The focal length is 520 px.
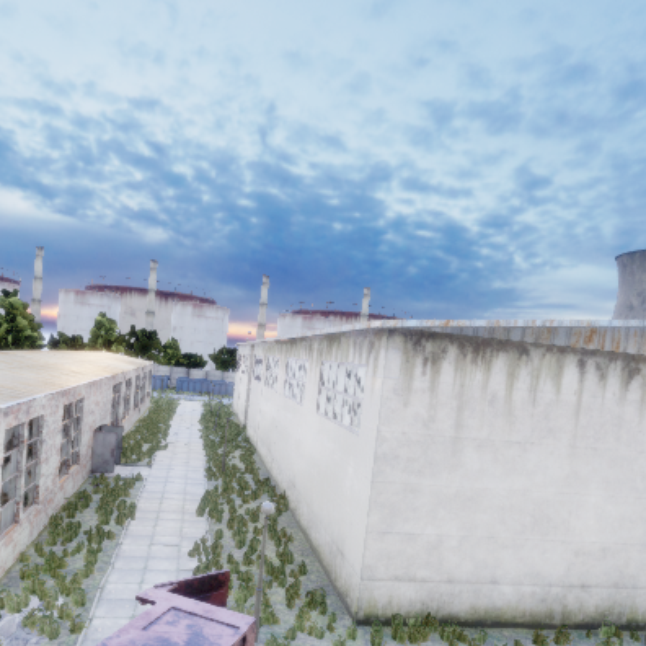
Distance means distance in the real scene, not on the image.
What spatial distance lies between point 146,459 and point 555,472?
2354cm

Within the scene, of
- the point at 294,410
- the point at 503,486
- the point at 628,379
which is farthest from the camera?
the point at 294,410

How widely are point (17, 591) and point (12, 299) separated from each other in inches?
2101

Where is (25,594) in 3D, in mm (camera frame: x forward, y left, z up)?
(12262, 7883, -7215)

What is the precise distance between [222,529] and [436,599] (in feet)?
29.8

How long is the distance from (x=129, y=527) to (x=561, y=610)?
14.6m

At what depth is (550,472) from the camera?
14630mm

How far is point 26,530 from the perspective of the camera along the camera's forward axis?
15240 millimetres

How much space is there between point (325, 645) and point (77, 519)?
454 inches

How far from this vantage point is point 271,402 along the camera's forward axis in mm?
31798

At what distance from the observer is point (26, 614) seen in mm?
11110

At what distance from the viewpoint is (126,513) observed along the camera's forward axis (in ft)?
63.0

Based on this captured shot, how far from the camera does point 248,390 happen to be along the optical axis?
47.3 metres

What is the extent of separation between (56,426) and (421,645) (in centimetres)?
1436

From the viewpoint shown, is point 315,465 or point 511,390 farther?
point 315,465

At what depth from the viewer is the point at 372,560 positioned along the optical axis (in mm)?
13284

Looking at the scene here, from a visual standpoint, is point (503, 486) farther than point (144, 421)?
No

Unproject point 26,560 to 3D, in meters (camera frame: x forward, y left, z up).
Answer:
(14.20, 8.99, -7.23)

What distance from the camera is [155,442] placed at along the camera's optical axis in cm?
3279

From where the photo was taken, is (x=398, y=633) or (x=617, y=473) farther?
(x=617, y=473)

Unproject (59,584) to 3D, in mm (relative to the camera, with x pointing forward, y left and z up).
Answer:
(12690, 7152, -7137)

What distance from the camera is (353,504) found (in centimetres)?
1451

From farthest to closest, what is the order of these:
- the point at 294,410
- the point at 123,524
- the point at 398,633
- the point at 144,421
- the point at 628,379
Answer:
the point at 144,421 > the point at 294,410 > the point at 123,524 > the point at 628,379 > the point at 398,633
